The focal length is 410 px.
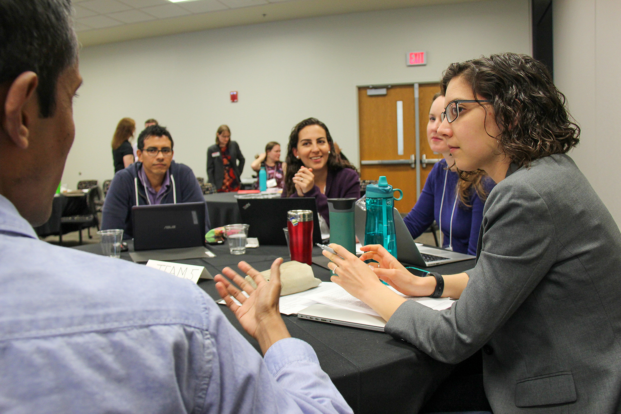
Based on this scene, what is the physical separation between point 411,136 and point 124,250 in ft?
18.1

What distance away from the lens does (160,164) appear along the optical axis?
8.63 feet

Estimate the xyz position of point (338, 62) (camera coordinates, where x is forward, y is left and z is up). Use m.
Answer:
(6.70, -0.45, 2.35)

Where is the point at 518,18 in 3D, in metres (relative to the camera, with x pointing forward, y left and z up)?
(6.00, -3.03, 2.76)

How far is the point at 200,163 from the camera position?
24.9ft

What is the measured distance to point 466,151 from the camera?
105 centimetres

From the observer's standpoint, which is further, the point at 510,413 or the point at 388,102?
the point at 388,102

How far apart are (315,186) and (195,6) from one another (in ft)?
15.9

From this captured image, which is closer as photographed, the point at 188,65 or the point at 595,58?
the point at 595,58

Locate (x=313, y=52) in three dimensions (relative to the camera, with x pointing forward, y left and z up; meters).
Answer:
(6.79, -0.04, 2.55)

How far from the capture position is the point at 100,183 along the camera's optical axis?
27.3ft

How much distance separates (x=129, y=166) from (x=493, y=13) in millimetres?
5833

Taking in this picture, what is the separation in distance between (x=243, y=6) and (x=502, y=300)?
621 cm

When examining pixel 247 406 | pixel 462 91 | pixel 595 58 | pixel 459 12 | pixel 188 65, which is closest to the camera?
pixel 247 406

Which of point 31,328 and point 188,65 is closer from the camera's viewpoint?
point 31,328

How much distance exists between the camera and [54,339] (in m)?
0.33

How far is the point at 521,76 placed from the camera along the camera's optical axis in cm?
97

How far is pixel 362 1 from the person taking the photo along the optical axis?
600 centimetres

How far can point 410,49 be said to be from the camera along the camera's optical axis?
642 cm

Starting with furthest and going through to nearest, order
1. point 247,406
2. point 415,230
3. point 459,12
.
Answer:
point 459,12, point 415,230, point 247,406

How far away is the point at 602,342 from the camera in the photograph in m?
0.83

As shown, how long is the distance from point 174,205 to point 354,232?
0.83 metres

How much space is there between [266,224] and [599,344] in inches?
54.1
